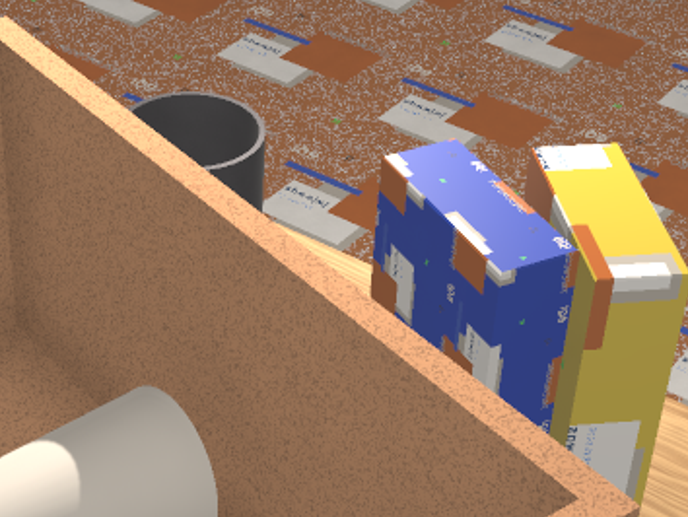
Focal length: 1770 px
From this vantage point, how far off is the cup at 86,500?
697 mm.

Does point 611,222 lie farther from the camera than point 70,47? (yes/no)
No.

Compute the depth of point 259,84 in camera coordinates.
2617 mm.

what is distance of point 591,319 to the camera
691 mm.

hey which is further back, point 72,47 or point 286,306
Point 72,47.

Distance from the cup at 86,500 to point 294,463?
86 mm.

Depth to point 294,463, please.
719 mm.

